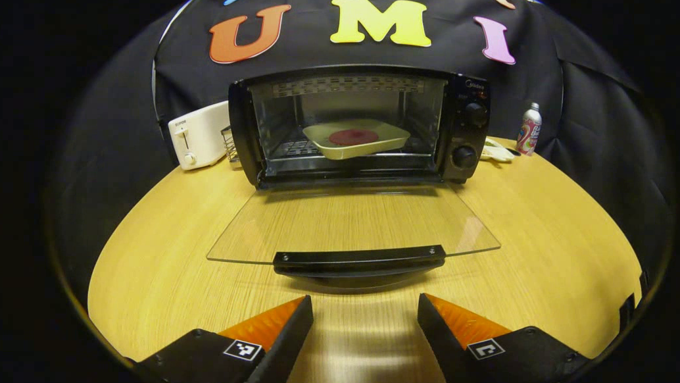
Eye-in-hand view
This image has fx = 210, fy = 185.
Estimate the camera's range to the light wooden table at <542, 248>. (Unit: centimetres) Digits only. 15.6
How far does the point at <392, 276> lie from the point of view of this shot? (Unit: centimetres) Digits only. 14.4
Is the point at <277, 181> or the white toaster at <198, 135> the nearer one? point at <277, 181>
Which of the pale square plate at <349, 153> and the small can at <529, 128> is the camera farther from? small can
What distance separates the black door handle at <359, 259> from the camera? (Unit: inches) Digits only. 5.7
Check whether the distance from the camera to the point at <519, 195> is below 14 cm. nope
